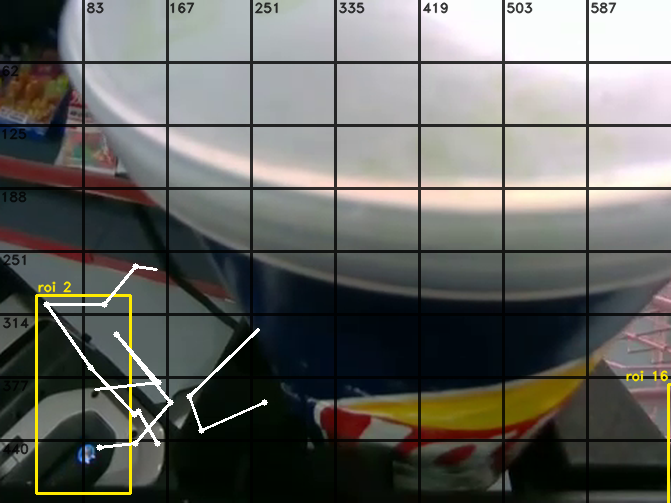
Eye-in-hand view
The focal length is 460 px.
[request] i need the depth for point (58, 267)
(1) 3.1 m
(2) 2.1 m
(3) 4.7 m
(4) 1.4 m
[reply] (4) 1.4 m
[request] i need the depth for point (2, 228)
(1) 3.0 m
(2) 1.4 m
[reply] (2) 1.4 m
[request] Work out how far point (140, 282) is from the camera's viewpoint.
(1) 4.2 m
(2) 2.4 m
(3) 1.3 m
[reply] (3) 1.3 m
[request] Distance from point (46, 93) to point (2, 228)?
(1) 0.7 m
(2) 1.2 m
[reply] (1) 0.7 m
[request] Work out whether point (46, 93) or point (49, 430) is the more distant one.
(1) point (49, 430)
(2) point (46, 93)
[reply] (2) point (46, 93)
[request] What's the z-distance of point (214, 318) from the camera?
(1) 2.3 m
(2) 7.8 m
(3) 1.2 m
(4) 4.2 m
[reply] (3) 1.2 m
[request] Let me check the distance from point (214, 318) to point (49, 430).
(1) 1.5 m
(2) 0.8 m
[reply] (2) 0.8 m
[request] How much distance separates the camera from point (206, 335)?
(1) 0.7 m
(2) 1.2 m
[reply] (2) 1.2 m
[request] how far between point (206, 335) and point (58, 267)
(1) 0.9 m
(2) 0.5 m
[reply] (2) 0.5 m
